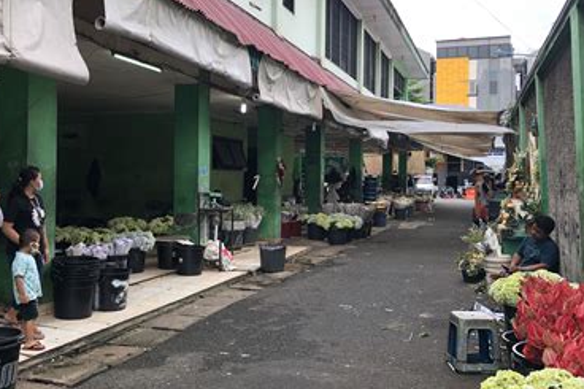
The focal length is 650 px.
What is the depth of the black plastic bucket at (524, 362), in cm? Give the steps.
Edges: (516, 341), (538, 370)
Real size: about 25.9 cm
Size in pixels = sqrt((538 - 516)^2 + (370 - 341)^2) = 36 px
Distance from the camera = focal length * real size / size in pixels = 650 * 25.9 / 36 = 467.6 cm
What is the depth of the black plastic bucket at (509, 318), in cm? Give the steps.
Edges: (509, 305), (509, 329)
Real size: about 23.2 cm
Size in pixels = 329 - 305 = 24 px
Distance from the camera = focal length * real size / size in pixels = 650 * 23.2 / 24 = 628.3 cm
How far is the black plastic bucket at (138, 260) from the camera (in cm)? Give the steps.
Edges: (137, 248), (137, 273)
Real size: about 39.4 cm
Size in pixels = 273 - 248 = 25 px
Distance from the camera = focal length * real size / size in pixels = 650 * 39.4 / 25 = 1024.4 cm
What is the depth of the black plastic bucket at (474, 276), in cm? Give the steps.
Edges: (461, 276), (485, 276)
Real size: about 37.4 cm
Size in pixels = 485 - 461 = 24 px
Distance from the camera = focal length * real size / size in pixels = 650 * 37.4 / 24 = 1012.9 cm
